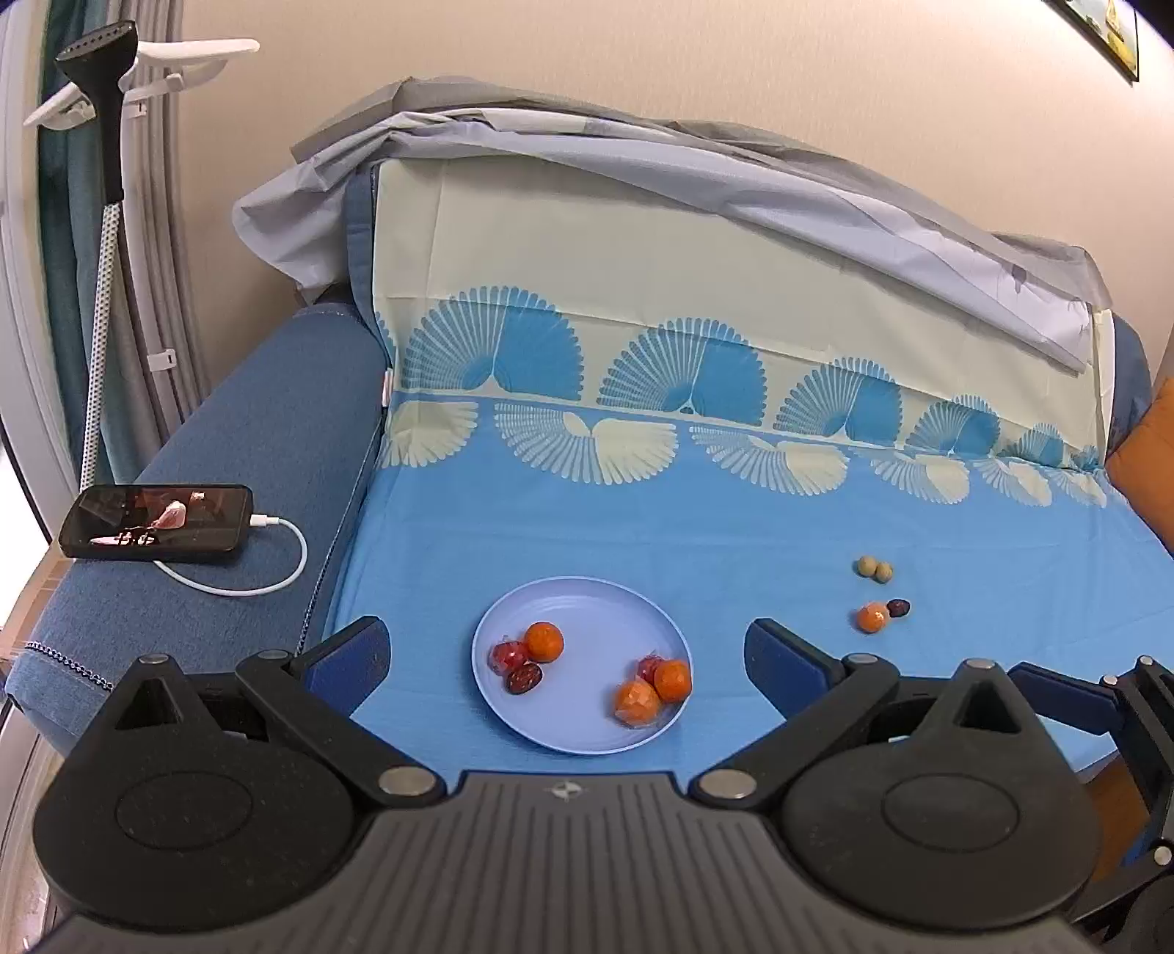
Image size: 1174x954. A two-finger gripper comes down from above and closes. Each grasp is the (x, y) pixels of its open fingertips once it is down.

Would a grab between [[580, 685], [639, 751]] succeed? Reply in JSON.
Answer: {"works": false, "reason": "slips"}

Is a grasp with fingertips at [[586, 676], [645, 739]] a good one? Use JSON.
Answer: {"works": false, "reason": "slips"}

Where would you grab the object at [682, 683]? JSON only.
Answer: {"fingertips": [[618, 677], [692, 717]]}

